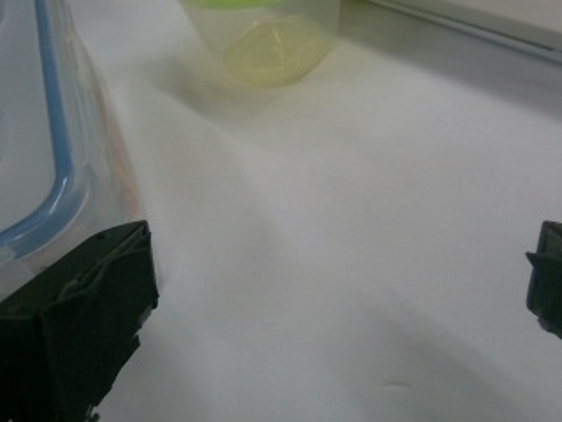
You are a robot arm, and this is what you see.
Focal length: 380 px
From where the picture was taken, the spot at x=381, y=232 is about 6.1 inches away.
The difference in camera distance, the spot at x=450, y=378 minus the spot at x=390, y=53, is -4.0 inches.
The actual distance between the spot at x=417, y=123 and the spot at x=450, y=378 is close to 4.7 inches.
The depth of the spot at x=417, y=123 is 7.3 inches.
